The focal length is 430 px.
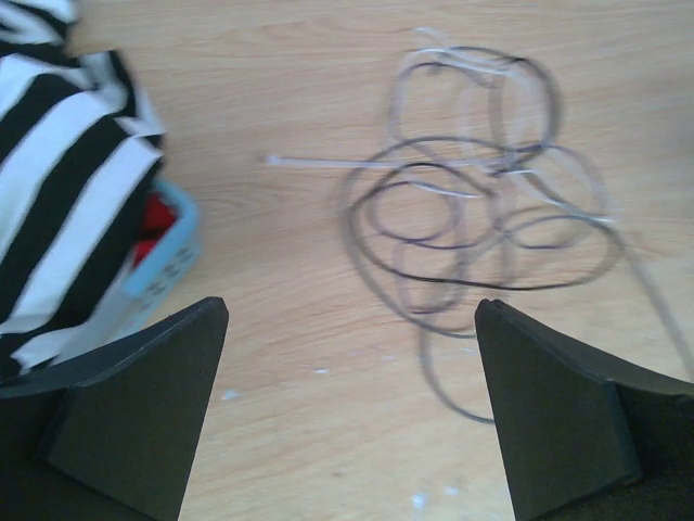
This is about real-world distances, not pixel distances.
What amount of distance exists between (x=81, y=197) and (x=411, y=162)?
0.254 m

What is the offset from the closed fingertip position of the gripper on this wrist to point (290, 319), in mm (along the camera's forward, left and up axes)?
(174, 38, -26)

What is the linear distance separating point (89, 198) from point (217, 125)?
0.161 meters

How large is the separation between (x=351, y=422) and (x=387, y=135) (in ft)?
0.800

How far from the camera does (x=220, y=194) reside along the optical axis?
34.7 centimetres

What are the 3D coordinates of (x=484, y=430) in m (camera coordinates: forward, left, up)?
(0.316, -0.102, -0.126)

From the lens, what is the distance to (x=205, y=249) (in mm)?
332

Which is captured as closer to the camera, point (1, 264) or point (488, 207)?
point (1, 264)

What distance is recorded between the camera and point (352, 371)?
0.318 m

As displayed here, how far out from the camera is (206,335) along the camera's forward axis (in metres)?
0.132

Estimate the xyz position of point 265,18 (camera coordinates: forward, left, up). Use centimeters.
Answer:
(40.2, 7.9, 23.1)

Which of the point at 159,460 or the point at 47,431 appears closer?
the point at 47,431

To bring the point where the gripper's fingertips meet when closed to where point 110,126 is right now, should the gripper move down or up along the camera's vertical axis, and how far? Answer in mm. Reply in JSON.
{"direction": "up", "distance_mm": 95}

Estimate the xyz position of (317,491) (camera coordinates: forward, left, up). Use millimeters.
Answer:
(291, 21, -158)

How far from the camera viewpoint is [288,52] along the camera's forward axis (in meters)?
0.394

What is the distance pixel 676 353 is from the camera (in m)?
0.351

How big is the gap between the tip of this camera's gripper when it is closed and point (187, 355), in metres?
0.051

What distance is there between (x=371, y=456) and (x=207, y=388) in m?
0.206

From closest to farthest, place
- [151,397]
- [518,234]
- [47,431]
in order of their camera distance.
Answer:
[47,431]
[151,397]
[518,234]

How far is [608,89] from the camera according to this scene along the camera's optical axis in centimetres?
42.6

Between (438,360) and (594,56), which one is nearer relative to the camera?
(438,360)

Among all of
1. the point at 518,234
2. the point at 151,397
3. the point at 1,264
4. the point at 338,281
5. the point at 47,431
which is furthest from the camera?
the point at 518,234

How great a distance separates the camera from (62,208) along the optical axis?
0.229 m

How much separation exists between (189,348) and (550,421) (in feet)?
0.304

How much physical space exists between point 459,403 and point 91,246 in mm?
269

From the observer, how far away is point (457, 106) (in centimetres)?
39.8

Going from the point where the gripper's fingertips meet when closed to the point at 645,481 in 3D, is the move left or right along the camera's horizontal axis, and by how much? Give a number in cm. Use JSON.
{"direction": "right", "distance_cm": 5.2}
